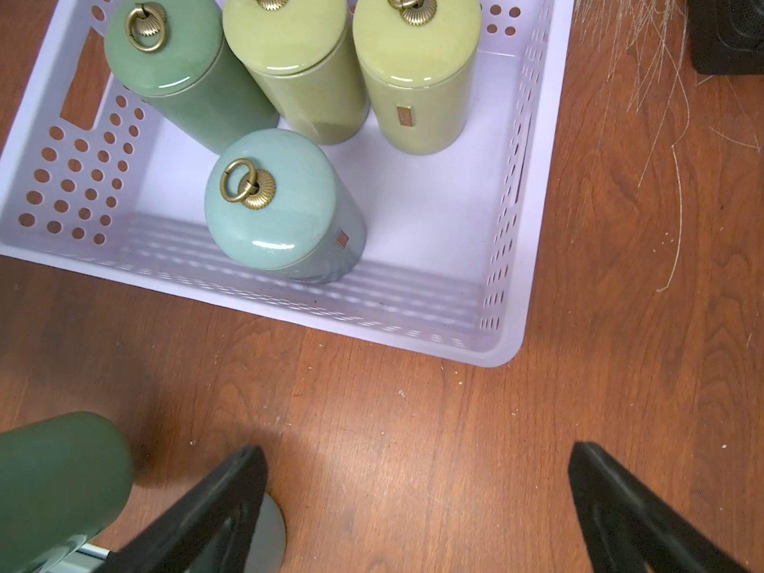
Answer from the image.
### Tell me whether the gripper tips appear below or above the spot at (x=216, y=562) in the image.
In the image, the gripper tips are above the spot at (x=216, y=562).

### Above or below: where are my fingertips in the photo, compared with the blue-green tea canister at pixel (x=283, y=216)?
The fingertips appear below the blue-green tea canister at pixel (x=283, y=216) in the photo.

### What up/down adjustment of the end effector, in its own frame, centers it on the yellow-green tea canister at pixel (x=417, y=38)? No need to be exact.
It's 123 mm up.

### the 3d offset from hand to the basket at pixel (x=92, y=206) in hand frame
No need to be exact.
Estimate: 257 mm left, 27 mm up and 182 mm forward.

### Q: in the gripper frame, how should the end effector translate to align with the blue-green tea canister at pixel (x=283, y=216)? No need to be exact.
That's 78 mm left and 40 mm up.

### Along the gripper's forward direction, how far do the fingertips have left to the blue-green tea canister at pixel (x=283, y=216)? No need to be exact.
Still 110 mm.

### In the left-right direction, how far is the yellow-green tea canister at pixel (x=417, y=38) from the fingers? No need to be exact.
That's 5 mm left.

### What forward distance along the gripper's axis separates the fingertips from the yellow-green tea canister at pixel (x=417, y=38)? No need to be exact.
Around 162 mm forward.

